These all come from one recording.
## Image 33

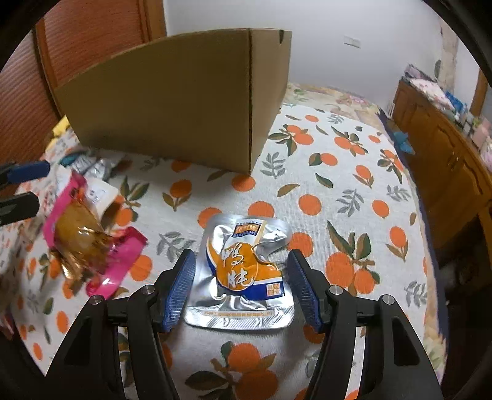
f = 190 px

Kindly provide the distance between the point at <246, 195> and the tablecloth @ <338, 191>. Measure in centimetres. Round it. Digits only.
9
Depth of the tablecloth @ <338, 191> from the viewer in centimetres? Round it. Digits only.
16
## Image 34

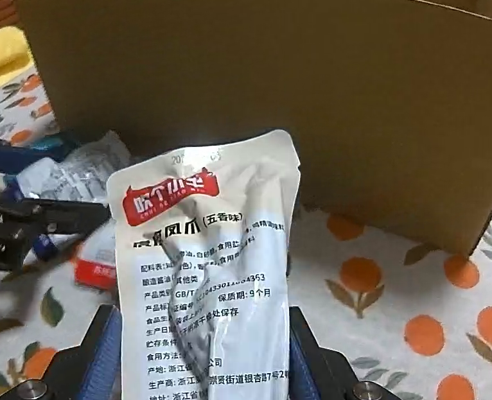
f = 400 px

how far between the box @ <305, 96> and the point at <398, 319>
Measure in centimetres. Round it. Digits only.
11
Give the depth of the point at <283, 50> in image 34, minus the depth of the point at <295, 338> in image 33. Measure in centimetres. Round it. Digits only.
7
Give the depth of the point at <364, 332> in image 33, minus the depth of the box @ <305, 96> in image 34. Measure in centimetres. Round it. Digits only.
-8
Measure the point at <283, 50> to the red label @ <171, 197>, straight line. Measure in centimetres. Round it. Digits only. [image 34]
8
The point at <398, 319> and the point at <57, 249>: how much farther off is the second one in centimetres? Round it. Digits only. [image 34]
4
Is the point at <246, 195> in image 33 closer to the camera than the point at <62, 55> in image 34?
yep
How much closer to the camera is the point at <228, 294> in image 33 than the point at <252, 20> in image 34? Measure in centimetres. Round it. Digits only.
5
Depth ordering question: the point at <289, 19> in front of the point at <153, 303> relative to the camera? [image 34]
nope
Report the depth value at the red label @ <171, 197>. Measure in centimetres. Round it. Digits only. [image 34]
14
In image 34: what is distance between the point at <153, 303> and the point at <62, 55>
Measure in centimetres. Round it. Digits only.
19
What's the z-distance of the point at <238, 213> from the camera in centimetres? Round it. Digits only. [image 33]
15
